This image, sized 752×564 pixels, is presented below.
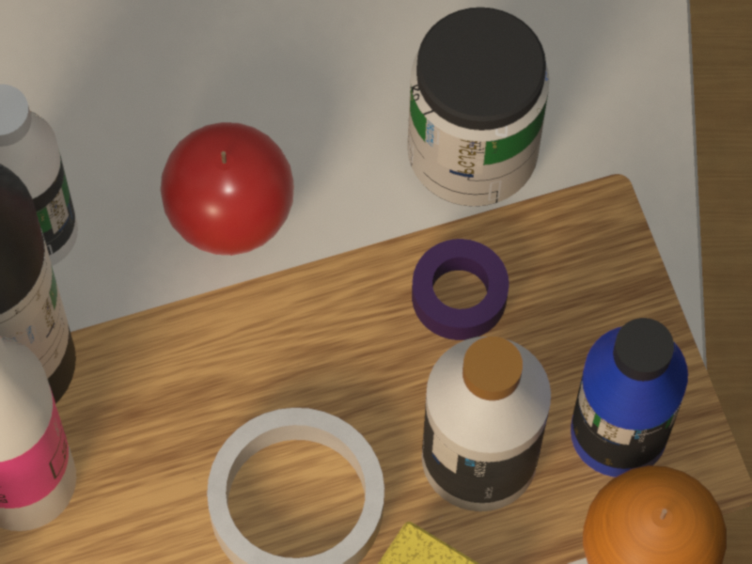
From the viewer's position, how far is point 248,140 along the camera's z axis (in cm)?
135.2

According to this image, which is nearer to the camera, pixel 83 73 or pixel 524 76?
pixel 524 76

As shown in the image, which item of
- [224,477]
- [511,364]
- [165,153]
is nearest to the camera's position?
[511,364]

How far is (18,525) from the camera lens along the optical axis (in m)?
1.321

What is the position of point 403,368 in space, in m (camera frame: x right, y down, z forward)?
(0.016, 0.049, 1.369)

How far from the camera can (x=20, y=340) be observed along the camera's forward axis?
1257 millimetres

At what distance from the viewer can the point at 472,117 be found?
1310mm

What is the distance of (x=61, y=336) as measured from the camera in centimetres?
131.0

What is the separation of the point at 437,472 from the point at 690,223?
0.225m

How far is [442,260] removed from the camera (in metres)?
1.374

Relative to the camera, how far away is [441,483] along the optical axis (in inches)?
51.94

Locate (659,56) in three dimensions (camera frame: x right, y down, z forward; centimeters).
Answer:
(17.0, -13.5, 144.9)

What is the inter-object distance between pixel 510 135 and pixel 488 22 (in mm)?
64

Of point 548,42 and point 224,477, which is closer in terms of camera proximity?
point 224,477

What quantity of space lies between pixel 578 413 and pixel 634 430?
0.154ft

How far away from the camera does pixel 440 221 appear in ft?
4.611

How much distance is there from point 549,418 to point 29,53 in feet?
1.253
